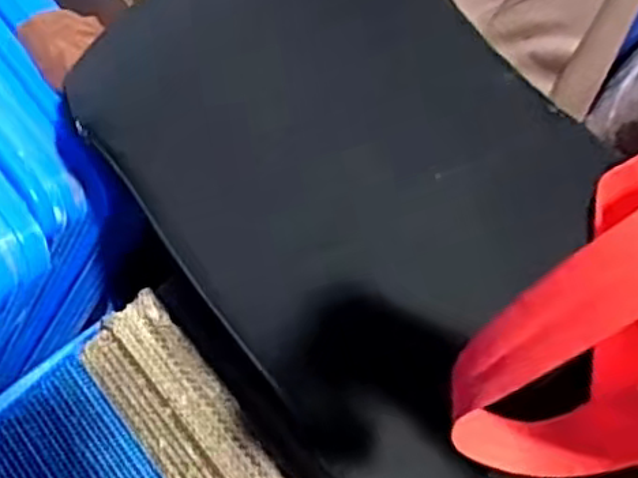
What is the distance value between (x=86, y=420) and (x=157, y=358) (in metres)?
0.069

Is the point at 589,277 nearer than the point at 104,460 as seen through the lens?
Yes

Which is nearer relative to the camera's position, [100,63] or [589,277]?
[589,277]

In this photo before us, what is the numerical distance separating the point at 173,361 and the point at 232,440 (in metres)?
0.071

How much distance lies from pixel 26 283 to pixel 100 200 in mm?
88

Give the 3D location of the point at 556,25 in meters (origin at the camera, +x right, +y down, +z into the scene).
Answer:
(0.190, -0.175, 0.686)

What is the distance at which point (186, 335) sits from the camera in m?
0.636

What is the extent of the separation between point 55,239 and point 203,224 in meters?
0.122

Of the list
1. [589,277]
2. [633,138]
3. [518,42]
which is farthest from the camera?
[518,42]

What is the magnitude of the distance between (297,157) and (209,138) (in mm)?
72

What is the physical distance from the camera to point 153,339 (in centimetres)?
62.1

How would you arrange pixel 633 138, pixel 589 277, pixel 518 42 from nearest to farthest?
pixel 589 277
pixel 633 138
pixel 518 42

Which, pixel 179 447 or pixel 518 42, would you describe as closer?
pixel 179 447

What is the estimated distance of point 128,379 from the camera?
612 mm

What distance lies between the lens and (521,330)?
0.285 m

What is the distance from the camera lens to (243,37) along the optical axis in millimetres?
611

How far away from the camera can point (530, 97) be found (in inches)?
21.77

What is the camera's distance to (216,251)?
62.3 centimetres

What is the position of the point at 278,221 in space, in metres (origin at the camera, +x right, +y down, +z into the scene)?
(-0.031, -0.014, 0.617)

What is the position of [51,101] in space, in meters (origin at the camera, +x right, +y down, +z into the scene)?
(-0.217, -0.111, 0.628)

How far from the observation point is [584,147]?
1.779 ft

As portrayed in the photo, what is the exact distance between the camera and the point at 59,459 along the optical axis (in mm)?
589
